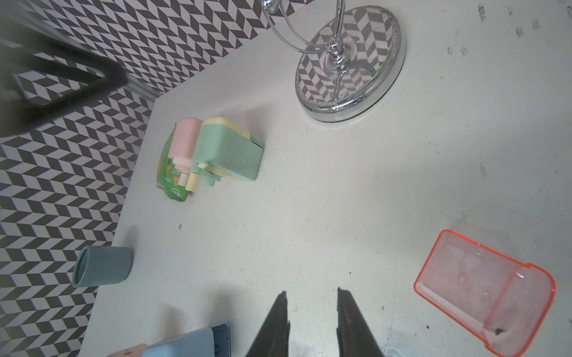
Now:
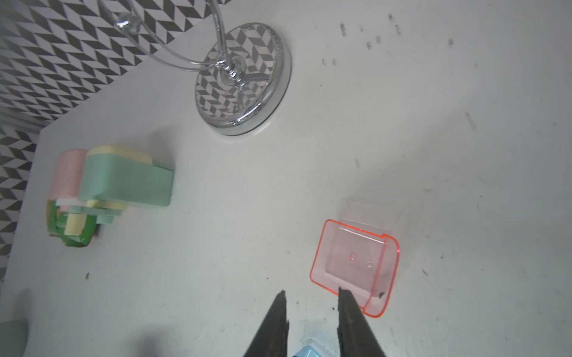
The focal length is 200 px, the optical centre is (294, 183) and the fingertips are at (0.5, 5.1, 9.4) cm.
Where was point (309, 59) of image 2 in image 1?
[430, 46]
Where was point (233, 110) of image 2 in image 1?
[328, 96]
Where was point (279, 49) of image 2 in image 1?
[397, 34]
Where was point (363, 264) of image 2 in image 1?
[477, 289]
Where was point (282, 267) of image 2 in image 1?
[369, 266]
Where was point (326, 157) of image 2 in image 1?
[441, 159]
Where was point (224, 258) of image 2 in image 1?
[304, 241]
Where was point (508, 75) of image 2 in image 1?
out of view
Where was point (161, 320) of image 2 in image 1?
[238, 282]
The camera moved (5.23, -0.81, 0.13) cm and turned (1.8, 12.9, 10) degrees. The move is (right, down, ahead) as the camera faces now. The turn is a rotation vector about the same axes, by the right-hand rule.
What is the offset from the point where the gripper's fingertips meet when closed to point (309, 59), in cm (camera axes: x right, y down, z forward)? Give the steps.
Match in image 1: (430, 46)
Lens distortion: small
Without the rotation = (430, 46) rotated by (-1.8, -12.9, -10) degrees = (349, 53)
Parallax in x = 349 − 309 = 40 px
Pixels from centre = 349 − 294 = 55 px
Depth = (focal length × move right − pixels from centre × move ahead) ÷ parallax = (200 × 5.23 − 55 × 0.13) ÷ 40 = (1046 − 7.15) ÷ 40 = 1038.85 ÷ 40 = 26.0 cm
Right of the camera ≈ 1.9 cm
Down from the camera ≈ -15.1 cm
Offset = (right, down, depth) − fingertips = (1.9, -15.1, 26.0) − (0.5, 5.1, 9.4) = (1.4, -20.2, 16.6) cm
Would the fingertips close on that exact spot? no
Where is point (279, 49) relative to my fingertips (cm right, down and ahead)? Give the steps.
Match in image 1: (397, 34)
Lens distortion: small
Without the rotation = (397, 34) rotated by (-1.8, -12.9, -10) degrees = (320, 43)
Parallax in x = 320 − 279 = 41 px
Pixels from centre = 320 − 294 = 26 px
Depth = (focal length × move right − pixels from centre × move ahead) ÷ parallax = (200 × 5.23 − 26 × 0.13) ÷ 41 = (1046 − 3.38) ÷ 41 = 1042.62 ÷ 41 = 25.4 cm
Right of the camera ≈ -1.9 cm
Down from the camera ≈ -16.0 cm
Offset = (right, down, depth) − fingertips = (-1.9, -16.0, 25.4) − (0.5, 5.1, 9.4) = (-2.4, -21.1, 16.0) cm
Would the fingertips close on that exact spot? no
